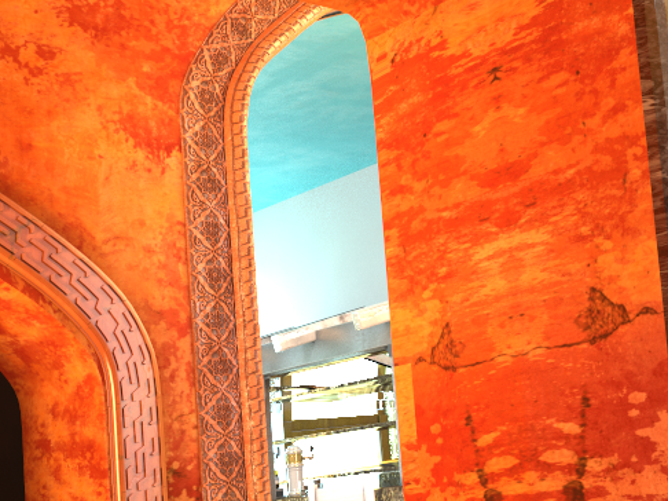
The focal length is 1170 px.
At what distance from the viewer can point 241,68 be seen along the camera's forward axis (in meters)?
5.91

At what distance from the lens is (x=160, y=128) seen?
5.68m

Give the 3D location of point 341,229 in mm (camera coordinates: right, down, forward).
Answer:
(86, -218, 12732)

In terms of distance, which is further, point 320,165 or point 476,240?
point 320,165

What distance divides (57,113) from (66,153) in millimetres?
168

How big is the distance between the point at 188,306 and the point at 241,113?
3.04 ft

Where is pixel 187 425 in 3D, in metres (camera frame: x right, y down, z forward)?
(-0.59, 0.76, 5.47)

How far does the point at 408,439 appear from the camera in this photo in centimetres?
344

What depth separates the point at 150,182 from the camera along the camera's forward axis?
561 centimetres

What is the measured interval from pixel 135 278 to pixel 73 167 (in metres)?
0.52

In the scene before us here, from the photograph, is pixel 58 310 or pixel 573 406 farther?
pixel 58 310

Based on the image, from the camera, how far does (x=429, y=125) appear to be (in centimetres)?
343

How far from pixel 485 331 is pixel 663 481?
2.40 ft

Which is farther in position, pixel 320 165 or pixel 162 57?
pixel 320 165

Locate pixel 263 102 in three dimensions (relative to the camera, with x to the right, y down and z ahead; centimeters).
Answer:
(-55, -119, 1021)

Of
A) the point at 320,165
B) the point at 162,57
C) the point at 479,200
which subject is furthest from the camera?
the point at 320,165

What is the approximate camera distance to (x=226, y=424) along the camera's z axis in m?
5.54

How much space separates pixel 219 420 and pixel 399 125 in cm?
236

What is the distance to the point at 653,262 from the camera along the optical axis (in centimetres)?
269

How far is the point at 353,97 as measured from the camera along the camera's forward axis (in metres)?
10.1

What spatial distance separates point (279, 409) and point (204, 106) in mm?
7377

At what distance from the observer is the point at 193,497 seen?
541 cm

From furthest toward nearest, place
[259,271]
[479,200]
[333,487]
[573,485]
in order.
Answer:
[259,271] → [333,487] → [479,200] → [573,485]
